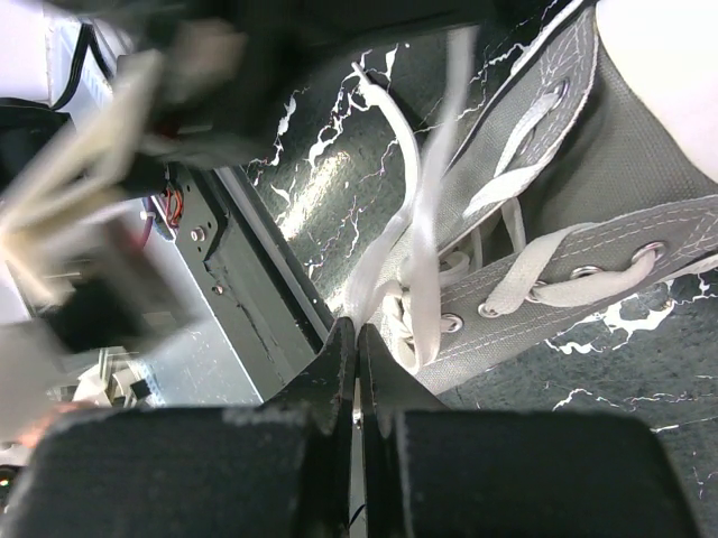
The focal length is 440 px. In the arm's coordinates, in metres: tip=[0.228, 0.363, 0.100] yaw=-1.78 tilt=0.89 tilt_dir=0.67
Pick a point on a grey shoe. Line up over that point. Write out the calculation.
Grey shoe: pixel (628, 146)
Going straight down, the gripper lands at: (386, 317)
Error right in the image ≈ 0.062 m
Error up in the image ≈ 0.061 m
Image right, in the arm's axes = (cos(yaw), sin(yaw)) = (cos(-1.78), sin(-1.78)) = (-0.208, -0.978)
Image up, in the arm's axes = (-sin(yaw), cos(yaw)) = (0.978, -0.208)
Move = error right · image right + error up · image up = 0.062 · (-0.208, -0.978) + 0.061 · (0.978, -0.208) = (0.047, -0.073) m
Target = tip + move = (0.228, 0.363) + (0.047, -0.073) = (0.275, 0.290) m
Length of the move = √(0.047² + (-0.073)²) = 0.087 m
Lined up already (within 0.02 m)? 0.087 ≥ 0.02, so no
